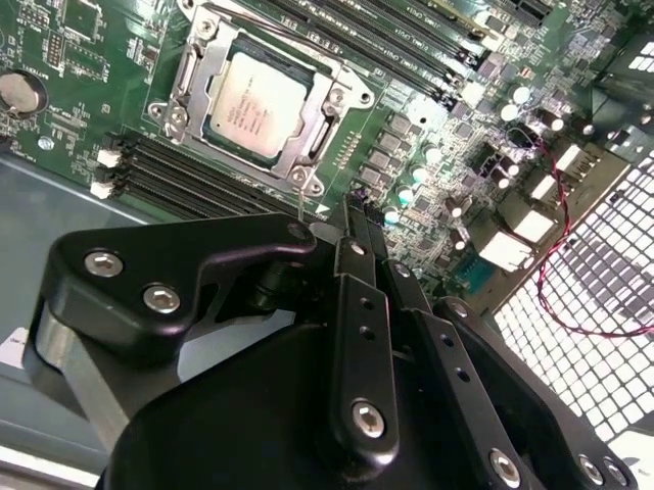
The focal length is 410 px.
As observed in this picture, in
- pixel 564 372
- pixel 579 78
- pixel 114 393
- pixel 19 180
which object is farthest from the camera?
pixel 19 180

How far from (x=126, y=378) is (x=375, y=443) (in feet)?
0.135

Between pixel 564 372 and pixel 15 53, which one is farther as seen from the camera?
pixel 15 53

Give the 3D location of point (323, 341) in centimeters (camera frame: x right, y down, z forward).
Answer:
(0.0, 2.1, 8.5)

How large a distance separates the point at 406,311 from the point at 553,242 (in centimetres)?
13.8

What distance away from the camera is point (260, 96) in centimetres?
19.9

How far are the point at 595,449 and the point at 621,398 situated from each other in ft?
0.254

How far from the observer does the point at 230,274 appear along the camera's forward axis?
9.4 centimetres

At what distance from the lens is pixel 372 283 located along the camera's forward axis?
0.107 metres

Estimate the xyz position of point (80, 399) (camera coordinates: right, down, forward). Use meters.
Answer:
(-0.042, 0.027, 0.069)

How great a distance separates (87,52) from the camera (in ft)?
0.656

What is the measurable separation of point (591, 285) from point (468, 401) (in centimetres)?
13.2

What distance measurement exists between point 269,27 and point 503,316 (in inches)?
7.44

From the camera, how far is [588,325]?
167 mm

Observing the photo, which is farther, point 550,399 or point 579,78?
point 579,78

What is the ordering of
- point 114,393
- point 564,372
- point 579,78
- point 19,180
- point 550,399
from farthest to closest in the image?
point 19,180 → point 579,78 → point 564,372 → point 550,399 → point 114,393

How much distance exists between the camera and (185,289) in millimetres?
75

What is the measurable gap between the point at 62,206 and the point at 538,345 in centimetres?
25.5

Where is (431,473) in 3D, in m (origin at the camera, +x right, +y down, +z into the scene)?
(0.018, 0.039, 0.068)

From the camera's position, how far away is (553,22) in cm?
18.4

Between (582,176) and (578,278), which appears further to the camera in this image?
(582,176)

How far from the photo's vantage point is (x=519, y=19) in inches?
7.19

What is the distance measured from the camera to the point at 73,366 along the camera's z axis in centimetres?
6.9
